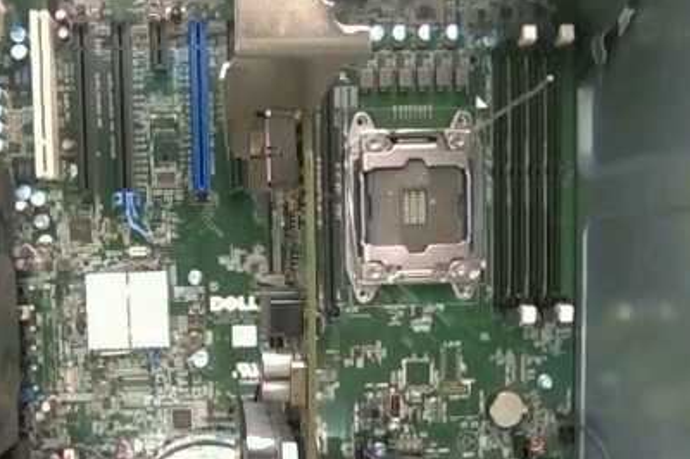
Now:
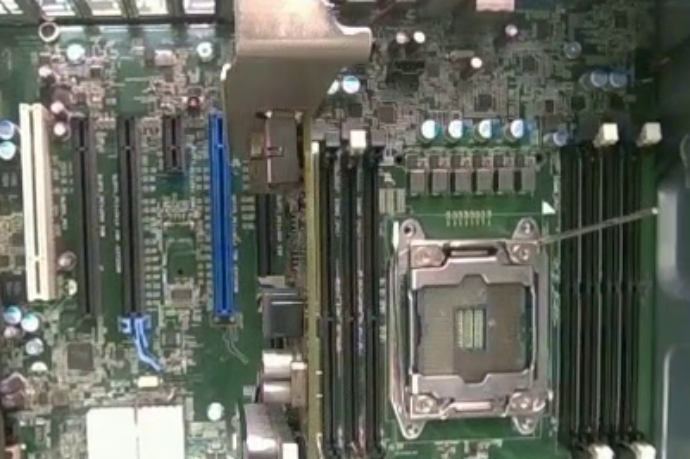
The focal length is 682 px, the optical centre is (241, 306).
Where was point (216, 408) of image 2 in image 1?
[195, 274]
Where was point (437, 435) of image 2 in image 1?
[387, 300]
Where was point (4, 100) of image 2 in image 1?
[16, 12]
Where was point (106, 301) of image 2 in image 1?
[102, 182]
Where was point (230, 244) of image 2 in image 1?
[207, 133]
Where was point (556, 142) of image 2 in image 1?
[487, 45]
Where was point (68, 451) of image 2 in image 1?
[70, 311]
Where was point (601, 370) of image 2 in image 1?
[529, 243]
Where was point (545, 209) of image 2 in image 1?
[479, 104]
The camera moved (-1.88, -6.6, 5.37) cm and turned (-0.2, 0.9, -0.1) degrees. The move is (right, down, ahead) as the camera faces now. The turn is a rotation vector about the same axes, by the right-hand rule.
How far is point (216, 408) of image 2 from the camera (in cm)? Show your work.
In image 1: (195, 274)
Lens distortion: small
With the camera's turn undone = (195, 274) rotated by (0.2, -0.9, 0.1) degrees = (184, 271)
Disparity in y = 271 − 408 = -137 px
Pixels from centre = 271 − 306 = -35 px
Depth = (focal length × move down − pixels from centre × move ahead) / disparity = (682 × (-6.6) − (-35) × 5.37) / (-137) = (-4501.2 − (-187.95)) / (-137) = -4313.25 / (-137) = 31.5 cm
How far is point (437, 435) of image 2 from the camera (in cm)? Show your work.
In image 1: (387, 300)
Lens distortion: small
With the camera's turn undone = (387, 300) rotated by (0.2, -0.9, 0.1) degrees = (376, 298)
Disparity in y = 298 − 435 = -137 px
Pixels from centre = 298 − 306 = -8 px
Depth = (focal length × move down − pixels from centre × move ahead) / disparity = (682 × (-6.6) − (-8) × 5.37) / (-137) = (-4501.2 − (-42.96)) / (-137) = -4458.24 / (-137) = 32.5 cm
